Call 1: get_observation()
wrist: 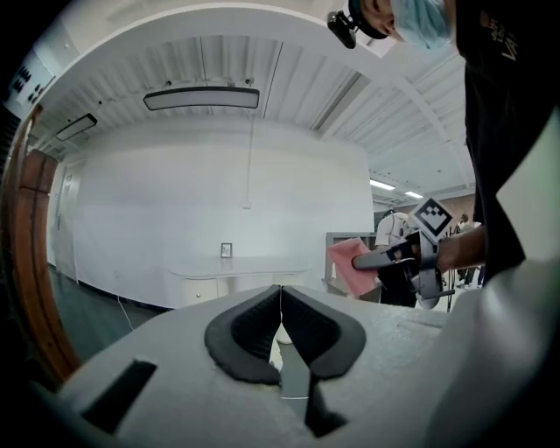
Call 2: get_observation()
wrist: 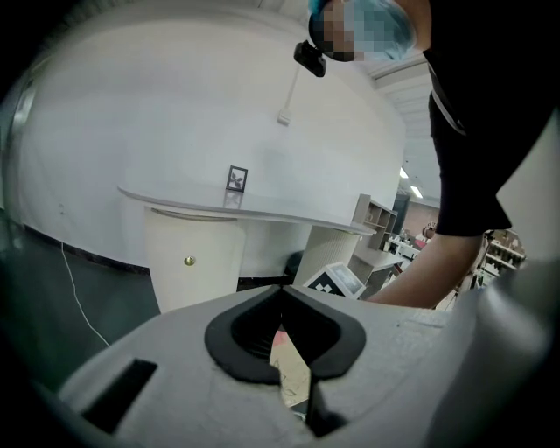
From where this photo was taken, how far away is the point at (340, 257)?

I'd say 0.7m.

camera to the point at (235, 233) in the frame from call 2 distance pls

About 0.4m from the camera.

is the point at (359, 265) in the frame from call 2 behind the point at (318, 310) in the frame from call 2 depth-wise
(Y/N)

Y

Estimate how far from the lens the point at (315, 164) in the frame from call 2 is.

Depth: 1.0m.

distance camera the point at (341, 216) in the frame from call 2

Roughly 1.2m from the viewpoint.

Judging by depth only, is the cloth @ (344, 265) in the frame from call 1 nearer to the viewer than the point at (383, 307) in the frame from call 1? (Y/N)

N

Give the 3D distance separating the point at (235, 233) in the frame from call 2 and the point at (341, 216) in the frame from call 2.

About 1.1m, straight-line.

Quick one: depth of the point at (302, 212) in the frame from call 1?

1.6m.

